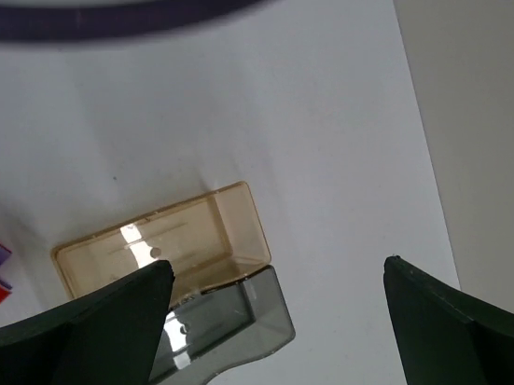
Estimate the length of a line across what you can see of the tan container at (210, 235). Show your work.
True span ≈ 18.7 cm
Edge pixels: (69, 293), (259, 223)
Span in the image = sqrt((259 - 69)^2 + (293 - 223)^2) = 202 px
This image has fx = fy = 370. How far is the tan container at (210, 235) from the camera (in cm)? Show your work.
Distance from the camera = focal length * true span / span in the image = 370 * 18.7 / 202 = 34.3 cm
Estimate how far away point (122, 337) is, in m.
0.11
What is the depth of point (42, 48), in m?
0.29
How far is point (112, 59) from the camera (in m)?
0.32
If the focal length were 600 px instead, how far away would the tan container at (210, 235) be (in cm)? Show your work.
Distance from the camera = focal length * true span / span in the image = 600 * 18.7 / 202 = 55.5 cm
